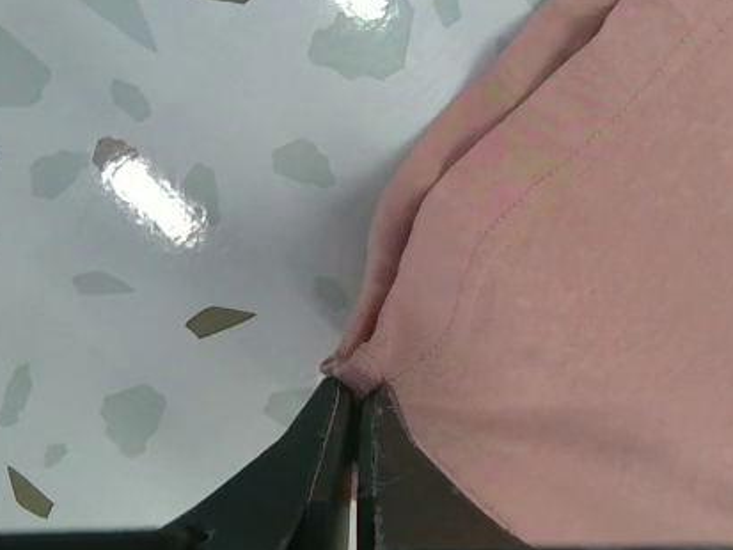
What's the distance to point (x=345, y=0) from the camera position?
About 17.4cm.

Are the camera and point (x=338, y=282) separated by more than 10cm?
Yes.

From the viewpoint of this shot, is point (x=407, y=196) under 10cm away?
No.

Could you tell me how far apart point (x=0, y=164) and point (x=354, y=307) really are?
About 9.8cm.

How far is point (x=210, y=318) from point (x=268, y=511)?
About 11.7cm.

